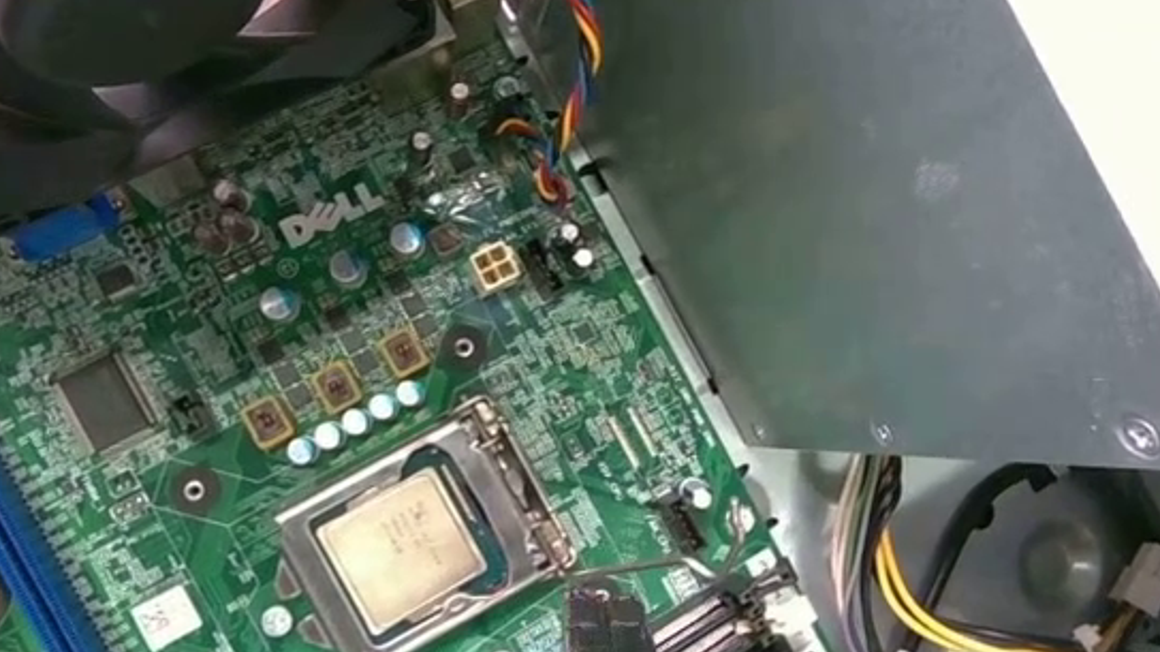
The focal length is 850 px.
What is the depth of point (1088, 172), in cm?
9.6
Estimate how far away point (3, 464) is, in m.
0.198
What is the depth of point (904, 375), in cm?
15.1
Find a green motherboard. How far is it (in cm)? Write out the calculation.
Position in the image: (154, 375)
Edge pixels: (54, 548), (638, 289)
Span in the image = √((638 − 54)² + (548 − 289)²) = 639 px
Physical span ≈ 15.9 cm
Distance from the camera = focal length × physical span / span in the image = 850 × 15.9 / 639 = 21.2 cm
